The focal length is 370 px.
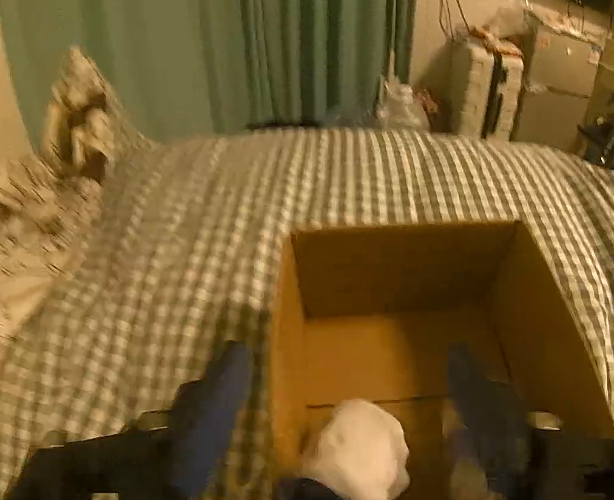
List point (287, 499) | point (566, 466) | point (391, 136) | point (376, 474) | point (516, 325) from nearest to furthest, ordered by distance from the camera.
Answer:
1. point (566, 466)
2. point (287, 499)
3. point (376, 474)
4. point (516, 325)
5. point (391, 136)

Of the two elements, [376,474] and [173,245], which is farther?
[173,245]

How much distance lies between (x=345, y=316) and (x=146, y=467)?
0.27m

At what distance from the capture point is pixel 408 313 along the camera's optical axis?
0.33m

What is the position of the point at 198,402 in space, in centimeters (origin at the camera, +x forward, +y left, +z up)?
(9.2, 3.0, -4.1)

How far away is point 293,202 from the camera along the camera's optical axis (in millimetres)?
438

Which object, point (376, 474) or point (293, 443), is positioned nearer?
point (376, 474)

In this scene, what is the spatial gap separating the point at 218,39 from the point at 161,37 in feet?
1.83

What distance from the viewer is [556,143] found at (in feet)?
5.19

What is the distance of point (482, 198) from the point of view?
0.42 metres

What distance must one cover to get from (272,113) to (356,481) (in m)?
2.26

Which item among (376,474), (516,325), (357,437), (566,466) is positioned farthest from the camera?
(516,325)

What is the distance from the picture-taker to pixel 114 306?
0.34 meters

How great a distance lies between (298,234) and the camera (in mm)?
269

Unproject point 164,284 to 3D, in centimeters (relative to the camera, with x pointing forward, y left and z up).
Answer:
(36.0, 14.5, -3.4)

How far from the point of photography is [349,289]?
309 mm

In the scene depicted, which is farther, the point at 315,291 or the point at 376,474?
the point at 315,291

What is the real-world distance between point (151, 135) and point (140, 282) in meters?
0.91

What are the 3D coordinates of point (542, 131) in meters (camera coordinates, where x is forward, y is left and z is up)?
(1.560, -1.182, 0.613)

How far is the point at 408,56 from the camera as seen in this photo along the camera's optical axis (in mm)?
1835

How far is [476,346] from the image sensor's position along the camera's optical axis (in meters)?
0.30

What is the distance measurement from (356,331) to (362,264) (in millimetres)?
71

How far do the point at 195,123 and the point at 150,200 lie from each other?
106.1 cm
